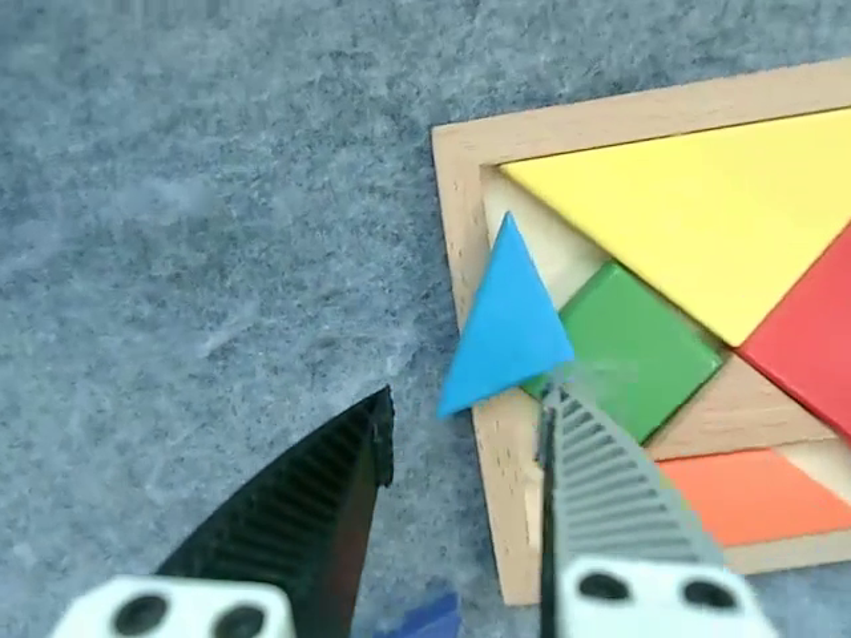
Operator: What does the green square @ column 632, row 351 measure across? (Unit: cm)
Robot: Around 3.6 cm across.
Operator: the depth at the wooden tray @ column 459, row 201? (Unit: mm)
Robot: It's roughly 132 mm from the lens.
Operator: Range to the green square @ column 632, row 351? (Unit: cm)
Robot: About 13.7 cm.
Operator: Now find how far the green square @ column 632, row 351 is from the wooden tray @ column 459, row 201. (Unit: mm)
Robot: approx 52 mm
